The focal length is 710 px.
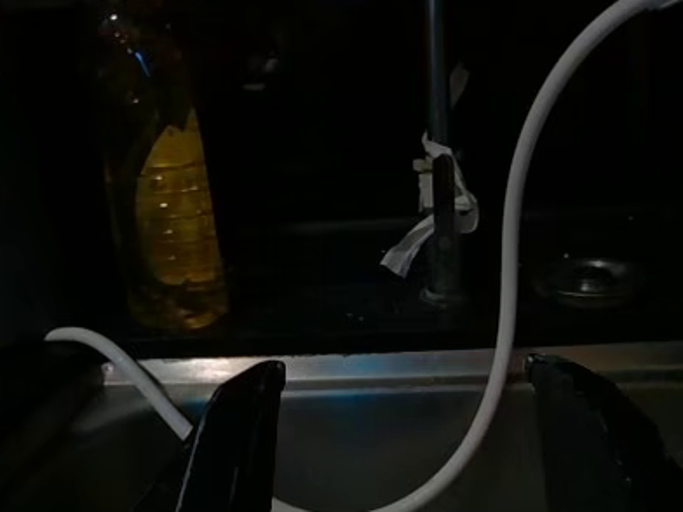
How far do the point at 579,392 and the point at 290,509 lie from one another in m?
0.418

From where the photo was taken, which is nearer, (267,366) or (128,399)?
(267,366)

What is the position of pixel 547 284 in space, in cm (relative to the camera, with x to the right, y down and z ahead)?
(15.2, 2.1, 51.6)

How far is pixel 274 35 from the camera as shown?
1.744ft

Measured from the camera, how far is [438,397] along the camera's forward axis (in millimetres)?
477

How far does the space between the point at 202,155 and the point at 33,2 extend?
0.186 metres

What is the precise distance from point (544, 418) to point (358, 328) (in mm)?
407

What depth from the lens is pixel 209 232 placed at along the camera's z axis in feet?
1.713

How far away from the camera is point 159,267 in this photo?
1.774ft

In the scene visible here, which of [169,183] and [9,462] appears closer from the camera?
[9,462]

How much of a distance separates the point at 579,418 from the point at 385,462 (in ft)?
1.397

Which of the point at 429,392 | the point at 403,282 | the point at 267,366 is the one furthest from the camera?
the point at 403,282

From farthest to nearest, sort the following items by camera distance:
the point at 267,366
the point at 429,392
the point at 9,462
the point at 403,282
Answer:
1. the point at 403,282
2. the point at 429,392
3. the point at 9,462
4. the point at 267,366

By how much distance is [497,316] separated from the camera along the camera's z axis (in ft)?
1.644

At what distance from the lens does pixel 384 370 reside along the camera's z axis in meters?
0.490

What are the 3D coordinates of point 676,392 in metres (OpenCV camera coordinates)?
(0.218, 0.089, 0.452)

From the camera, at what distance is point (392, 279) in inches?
22.20

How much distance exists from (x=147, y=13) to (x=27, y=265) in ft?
0.653

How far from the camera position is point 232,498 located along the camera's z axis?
0.236 feet

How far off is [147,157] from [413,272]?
223 millimetres

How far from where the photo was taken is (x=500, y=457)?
18.85 inches

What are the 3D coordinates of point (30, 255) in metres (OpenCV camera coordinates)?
(-0.226, -0.001, 0.513)

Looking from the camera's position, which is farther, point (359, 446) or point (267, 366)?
point (359, 446)
